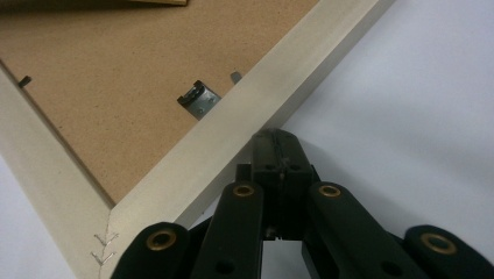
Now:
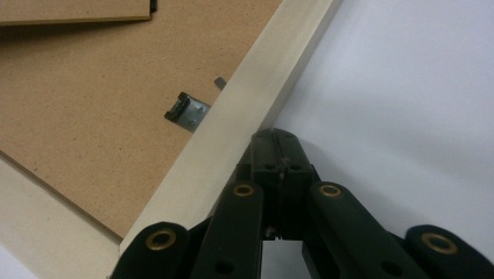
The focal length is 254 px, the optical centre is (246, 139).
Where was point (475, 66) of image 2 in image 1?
out of view
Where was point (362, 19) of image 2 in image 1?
out of view
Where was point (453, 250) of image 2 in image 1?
on the gripper
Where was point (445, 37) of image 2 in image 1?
out of view
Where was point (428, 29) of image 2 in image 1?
out of view
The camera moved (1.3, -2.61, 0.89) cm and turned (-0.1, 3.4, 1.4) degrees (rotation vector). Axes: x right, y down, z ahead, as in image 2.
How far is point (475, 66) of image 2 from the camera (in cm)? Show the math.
In image 1: out of view, so can't triangulate
Depth: about 12.3 cm
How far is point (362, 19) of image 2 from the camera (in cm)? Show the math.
In image 1: out of view, so can't triangulate
Depth: about 14.2 cm
